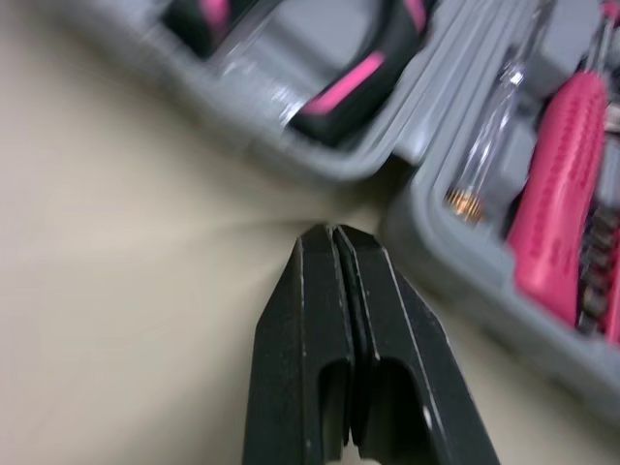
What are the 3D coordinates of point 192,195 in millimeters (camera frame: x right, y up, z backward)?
(-31, 10, -99)

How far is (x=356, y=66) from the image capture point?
0.095m

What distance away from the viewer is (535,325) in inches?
3.47

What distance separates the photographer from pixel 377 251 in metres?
0.072

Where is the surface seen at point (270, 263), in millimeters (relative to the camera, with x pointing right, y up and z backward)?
(-11, -8, -100)

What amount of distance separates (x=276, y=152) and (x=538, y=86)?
0.097m

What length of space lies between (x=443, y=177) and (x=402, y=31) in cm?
4.2

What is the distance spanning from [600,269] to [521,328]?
0.035m

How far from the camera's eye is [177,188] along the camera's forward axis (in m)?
0.099

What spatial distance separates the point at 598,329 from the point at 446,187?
0.178 feet

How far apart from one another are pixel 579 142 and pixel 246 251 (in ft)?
0.335

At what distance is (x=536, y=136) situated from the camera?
0.391 feet

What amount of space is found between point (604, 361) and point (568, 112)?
74 millimetres

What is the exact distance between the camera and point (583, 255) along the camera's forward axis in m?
0.106

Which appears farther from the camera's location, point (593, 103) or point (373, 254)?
point (593, 103)

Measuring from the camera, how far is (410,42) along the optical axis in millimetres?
100

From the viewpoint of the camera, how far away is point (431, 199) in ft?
0.281

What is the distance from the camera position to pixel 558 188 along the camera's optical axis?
0.338 ft

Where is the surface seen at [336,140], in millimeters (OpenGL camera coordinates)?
(6, 22, -90)
